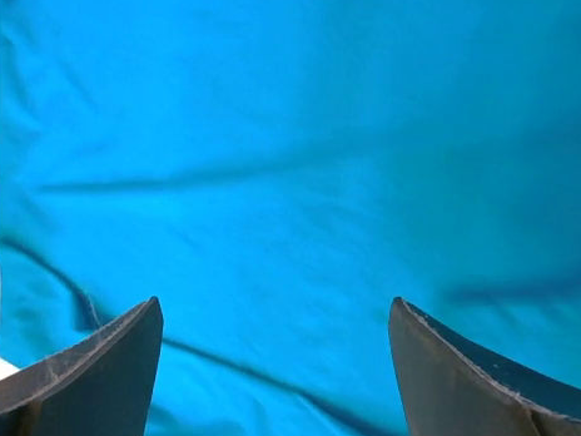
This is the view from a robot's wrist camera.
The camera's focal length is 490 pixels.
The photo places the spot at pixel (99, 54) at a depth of 30.0 cm.
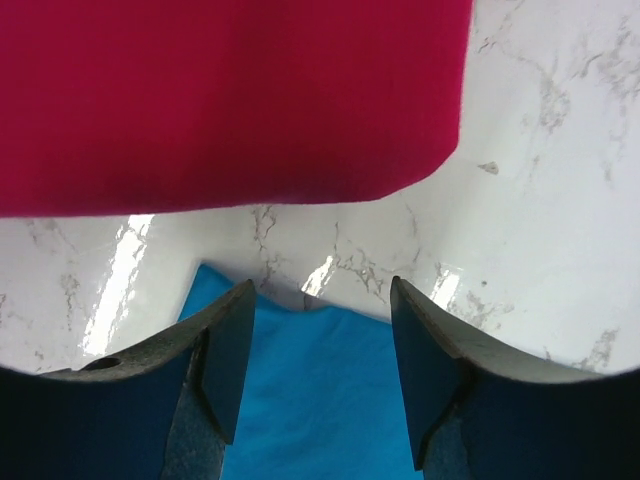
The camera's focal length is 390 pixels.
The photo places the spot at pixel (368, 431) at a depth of 21.9 cm.
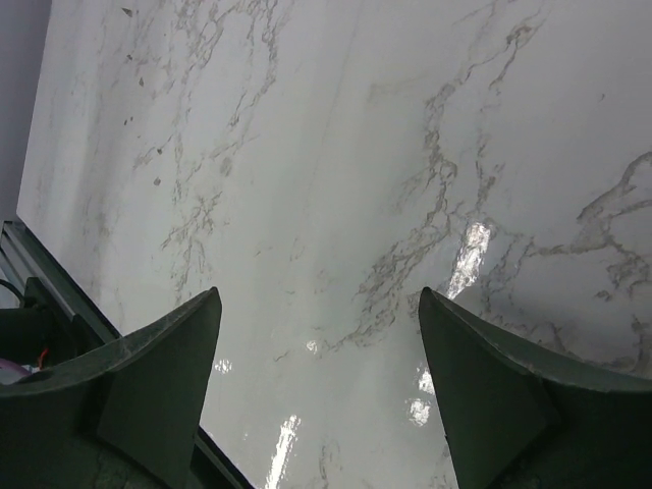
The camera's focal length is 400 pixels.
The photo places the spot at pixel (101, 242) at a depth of 39.0 cm.
